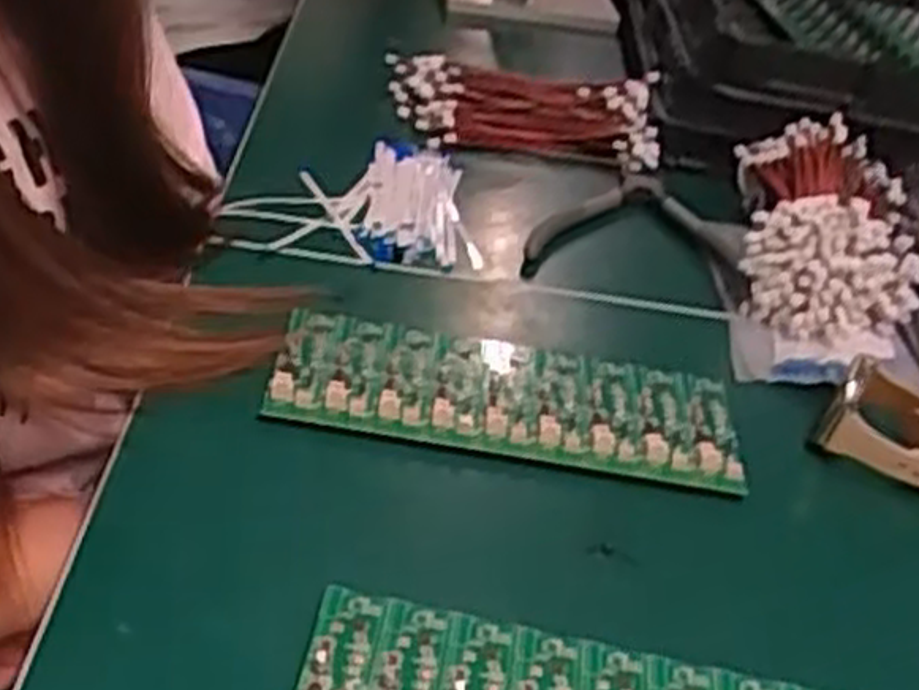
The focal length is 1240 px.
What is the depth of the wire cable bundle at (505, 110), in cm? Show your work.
Edges: (390, 99), (655, 123)
Actual size ≈ 16.4 cm
Apparent size = sqrt((655 - 390)^2 + (123 - 99)^2) = 266 px
Depth = focal length * actual size / apparent size = 1240 * 16.4 / 266 = 76.5 cm
